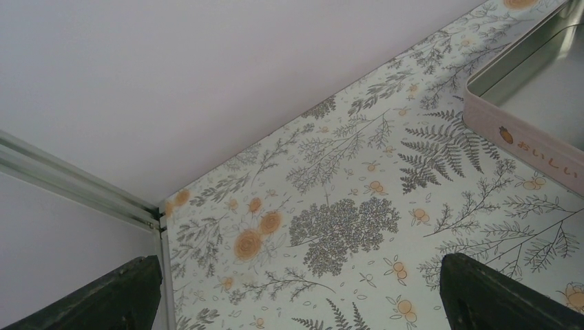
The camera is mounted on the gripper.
Which one is closer up, the surface at 507,40 or the surface at 146,165? Reply in plain English. Answer: Going with the surface at 507,40.
What distance separates the surface at 321,210 from the camera in cm? Reply in plain English. Answer: The surface at 321,210 sits about 36.7 cm away.
Camera-to-surface at 102,129 range in cm? Reply in plain English. Answer: Maybe 38.6 cm.
Pick the farther one: the surface at 532,185 or the surface at 516,74. Reply in plain English. Answer: My answer is the surface at 516,74.
How far are the surface at 516,74 and the surface at 507,40 from each other in cm? Reply in plain English. Answer: Approximately 6.0 cm.
What is the distance between the camera and the surface at 6,224 in cm? Reply in plain English. Answer: It's roughly 31.4 cm from the lens.
